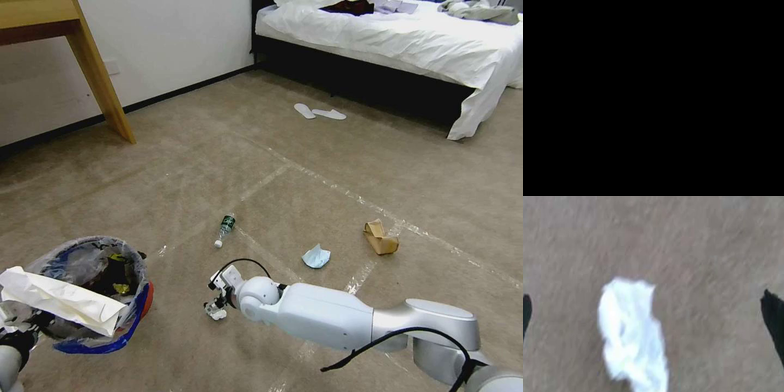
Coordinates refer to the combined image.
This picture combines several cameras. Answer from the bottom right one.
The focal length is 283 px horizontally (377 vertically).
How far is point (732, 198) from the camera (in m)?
0.22
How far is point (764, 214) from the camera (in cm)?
21.6
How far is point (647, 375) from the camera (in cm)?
18.5
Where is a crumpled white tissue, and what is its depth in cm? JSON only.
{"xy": [633, 341], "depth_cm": 19.1}
